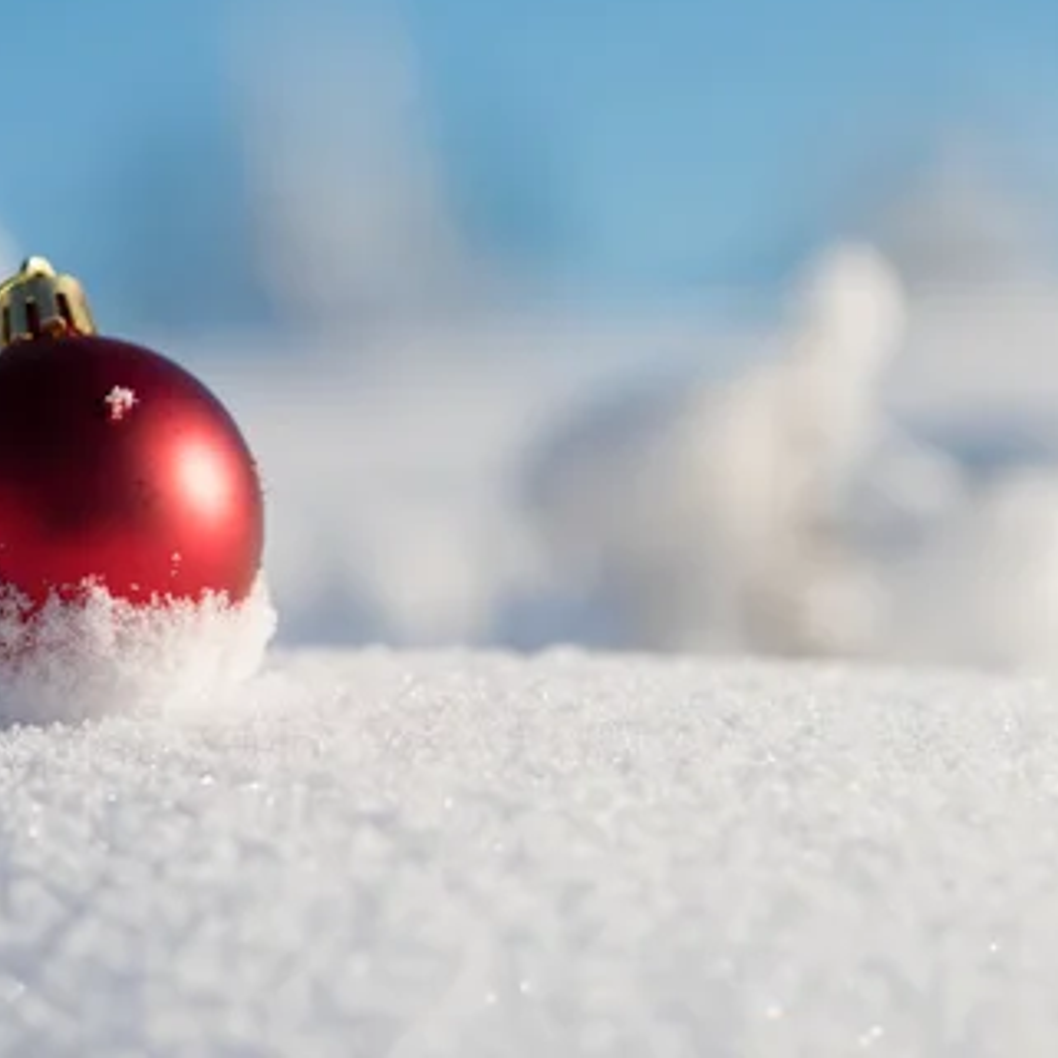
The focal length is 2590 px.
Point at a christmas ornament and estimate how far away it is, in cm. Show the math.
Location: (74, 515)
Opposite edges: (4, 281), (130, 697)
Apparent size = sqrt((130 - 4)**2 + (697 - 281)**2) = 435 px
Real size ~ 7.0 cm
Depth = focal length * real size / apparent size = 2590 * 7.0 / 435 = 41.7 cm
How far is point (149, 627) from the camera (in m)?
0.416
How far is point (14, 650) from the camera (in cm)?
41.6
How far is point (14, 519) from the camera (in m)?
0.414
